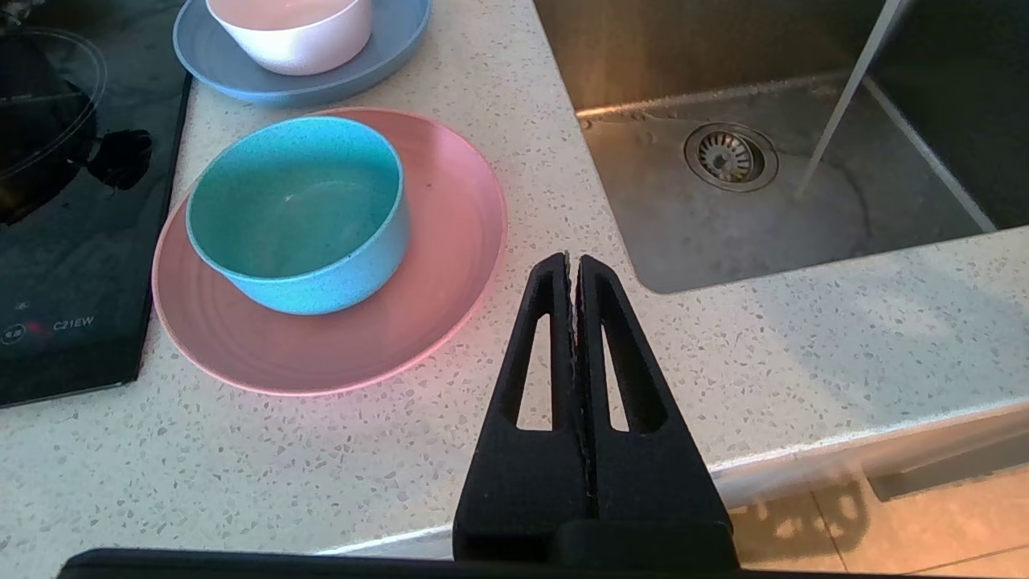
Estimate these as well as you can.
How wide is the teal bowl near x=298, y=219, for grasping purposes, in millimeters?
114 mm
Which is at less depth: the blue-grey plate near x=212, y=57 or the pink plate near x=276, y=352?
the pink plate
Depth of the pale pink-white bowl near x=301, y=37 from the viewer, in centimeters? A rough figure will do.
37 cm
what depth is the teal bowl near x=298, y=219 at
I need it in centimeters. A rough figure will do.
33 cm
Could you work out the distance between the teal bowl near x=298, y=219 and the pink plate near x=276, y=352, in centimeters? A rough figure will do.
9 cm
